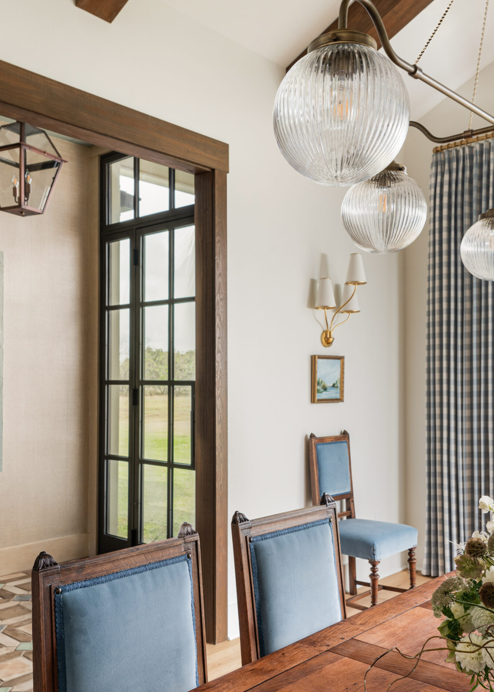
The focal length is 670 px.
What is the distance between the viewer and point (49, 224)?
480 cm

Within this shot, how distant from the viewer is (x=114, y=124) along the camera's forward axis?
2.86 m

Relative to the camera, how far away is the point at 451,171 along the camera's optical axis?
4316mm

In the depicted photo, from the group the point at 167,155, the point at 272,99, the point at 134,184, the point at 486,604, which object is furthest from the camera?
the point at 134,184

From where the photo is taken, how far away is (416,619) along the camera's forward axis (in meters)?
1.75

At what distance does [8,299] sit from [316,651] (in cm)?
363

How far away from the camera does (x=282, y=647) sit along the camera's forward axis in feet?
5.63

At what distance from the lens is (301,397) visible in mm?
3850

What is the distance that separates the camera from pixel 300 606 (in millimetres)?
1855

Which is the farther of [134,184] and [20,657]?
[134,184]

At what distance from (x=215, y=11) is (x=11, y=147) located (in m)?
1.22

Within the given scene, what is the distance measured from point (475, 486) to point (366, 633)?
2.77 m

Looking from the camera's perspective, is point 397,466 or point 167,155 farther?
point 397,466

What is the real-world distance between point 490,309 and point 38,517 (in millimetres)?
3326

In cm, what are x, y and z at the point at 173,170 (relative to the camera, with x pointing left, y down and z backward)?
(44, -106, -405)

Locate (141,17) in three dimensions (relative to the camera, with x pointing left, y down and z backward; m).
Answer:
(0.47, -1.46, -3.00)

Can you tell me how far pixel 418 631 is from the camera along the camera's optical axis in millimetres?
1665

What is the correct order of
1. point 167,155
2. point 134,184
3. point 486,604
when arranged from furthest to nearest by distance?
point 134,184
point 167,155
point 486,604

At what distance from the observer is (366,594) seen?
13.1ft

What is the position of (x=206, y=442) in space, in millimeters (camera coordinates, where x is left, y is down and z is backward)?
(202, 477, -3310)

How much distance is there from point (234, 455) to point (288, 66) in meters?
2.15

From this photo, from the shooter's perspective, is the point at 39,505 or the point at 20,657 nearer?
the point at 20,657

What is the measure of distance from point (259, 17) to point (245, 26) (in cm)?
8
